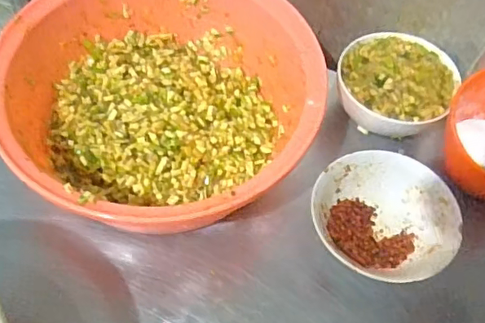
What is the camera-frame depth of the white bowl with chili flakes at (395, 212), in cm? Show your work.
Edges: (311, 216), (462, 216)
Physical span across the line of sight ≈ 15.6 cm
Apparent span = 462 - 311 = 151 px
Focal length ≈ 520 px
Distance from the camera = focal length · physical span / apparent span = 520 · 15.6 / 151 = 53.7 cm
